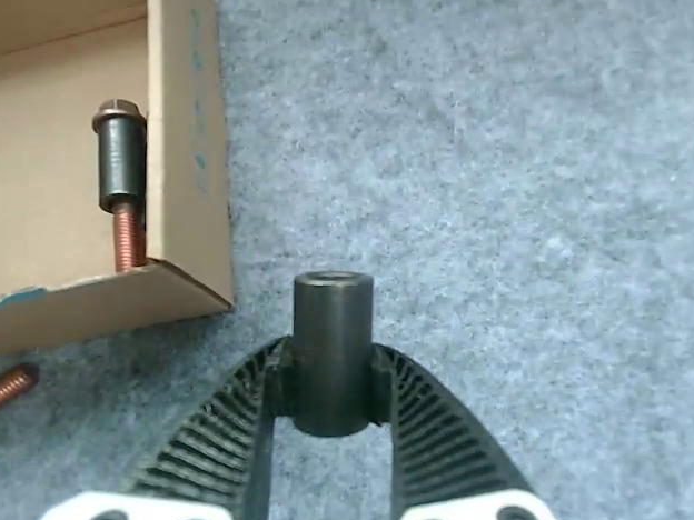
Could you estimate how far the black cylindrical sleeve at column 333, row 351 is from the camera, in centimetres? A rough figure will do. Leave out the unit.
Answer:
11
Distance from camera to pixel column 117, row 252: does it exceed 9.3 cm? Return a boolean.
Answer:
True
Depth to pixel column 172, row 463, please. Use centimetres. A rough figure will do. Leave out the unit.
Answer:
8
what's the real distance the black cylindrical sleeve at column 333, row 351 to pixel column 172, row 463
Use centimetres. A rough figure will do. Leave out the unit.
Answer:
4
